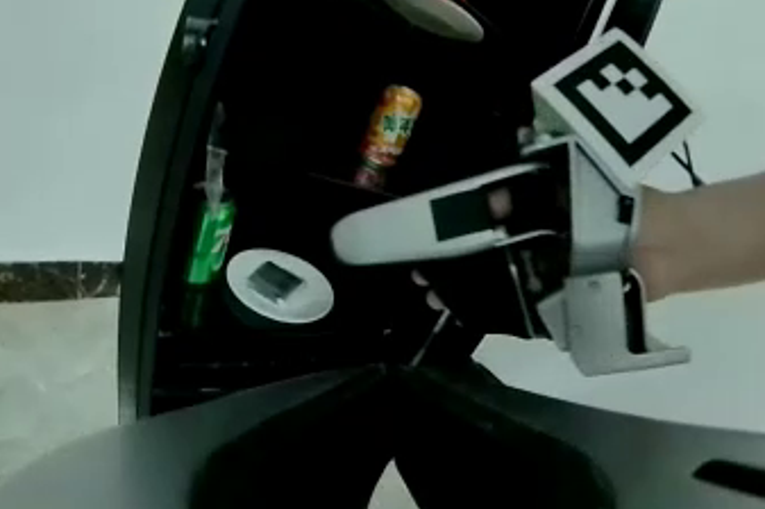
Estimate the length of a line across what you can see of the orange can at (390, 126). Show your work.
Physical span ≈ 14.5 cm
Opposite edges: (366, 186), (406, 87)
Span in pixels = √((406 − 366)² + (186 − 87)²) = 107 px
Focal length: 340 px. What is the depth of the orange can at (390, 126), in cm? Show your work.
Depth = focal length × physical span / span in pixels = 340 × 14.5 / 107 = 46.1 cm
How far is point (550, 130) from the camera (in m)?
0.15
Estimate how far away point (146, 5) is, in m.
0.37
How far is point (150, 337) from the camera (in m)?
0.25
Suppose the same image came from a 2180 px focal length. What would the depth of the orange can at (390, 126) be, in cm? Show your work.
Depth = focal length × physical span / span in pixels = 2180 × 14.5 / 107 = 295.4 cm
